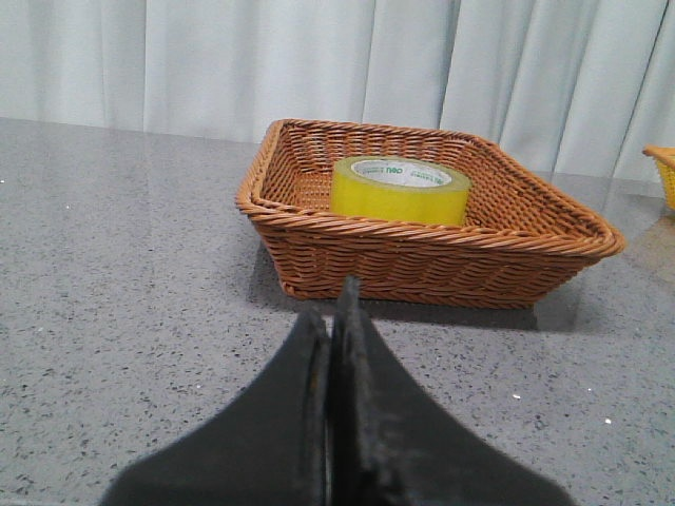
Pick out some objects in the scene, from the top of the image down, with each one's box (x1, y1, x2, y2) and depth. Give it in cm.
- brown wicker basket: [236, 119, 624, 308]; 29.7 cm
- yellow tape roll: [330, 156, 471, 226]; 37.2 cm

